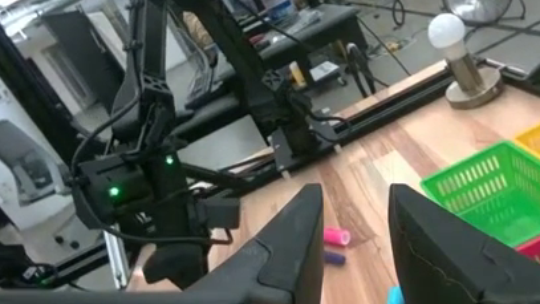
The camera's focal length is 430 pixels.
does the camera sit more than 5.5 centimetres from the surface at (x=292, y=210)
yes

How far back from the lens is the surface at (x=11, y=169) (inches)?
138.6 inches

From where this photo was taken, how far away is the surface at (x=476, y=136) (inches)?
24.0 inches

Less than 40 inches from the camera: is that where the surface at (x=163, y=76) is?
yes

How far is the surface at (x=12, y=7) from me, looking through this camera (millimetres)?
3886 millimetres

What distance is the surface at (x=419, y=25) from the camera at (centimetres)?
395.8 centimetres

